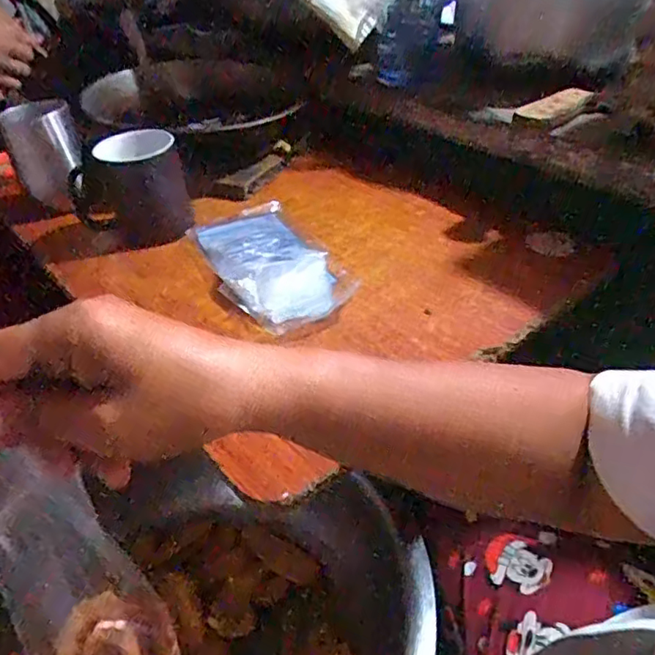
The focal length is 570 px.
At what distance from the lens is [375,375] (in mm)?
278

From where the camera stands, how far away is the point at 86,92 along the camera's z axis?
0.83 m

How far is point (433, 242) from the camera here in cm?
59.6

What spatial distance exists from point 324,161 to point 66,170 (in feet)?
1.02

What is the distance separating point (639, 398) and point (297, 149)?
55.1 centimetres

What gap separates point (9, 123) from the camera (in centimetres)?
66.1

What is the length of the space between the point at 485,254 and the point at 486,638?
343mm

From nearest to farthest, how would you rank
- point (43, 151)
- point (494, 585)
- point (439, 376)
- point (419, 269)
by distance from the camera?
point (439, 376) → point (494, 585) → point (419, 269) → point (43, 151)

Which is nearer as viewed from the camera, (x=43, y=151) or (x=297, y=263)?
(x=297, y=263)

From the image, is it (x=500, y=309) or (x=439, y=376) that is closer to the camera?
(x=439, y=376)

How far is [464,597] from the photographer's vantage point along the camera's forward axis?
0.51 metres

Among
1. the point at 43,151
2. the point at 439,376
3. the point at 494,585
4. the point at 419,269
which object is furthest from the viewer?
the point at 43,151

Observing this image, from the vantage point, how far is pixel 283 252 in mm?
548

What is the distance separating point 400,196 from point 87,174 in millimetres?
369

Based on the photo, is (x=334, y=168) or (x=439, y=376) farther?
(x=334, y=168)

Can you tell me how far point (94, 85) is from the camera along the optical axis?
2.710 ft

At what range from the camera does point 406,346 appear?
1.557 feet

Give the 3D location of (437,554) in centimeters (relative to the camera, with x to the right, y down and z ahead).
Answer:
(10.5, 21.8, 54.9)

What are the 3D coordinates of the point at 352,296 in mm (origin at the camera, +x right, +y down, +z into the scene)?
(23, -28, 520)

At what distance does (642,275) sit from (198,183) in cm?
46.3

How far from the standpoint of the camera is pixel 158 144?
590 mm

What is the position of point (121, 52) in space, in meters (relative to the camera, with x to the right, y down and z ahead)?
(-0.320, -0.427, 0.890)

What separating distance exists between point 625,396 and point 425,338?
0.634ft
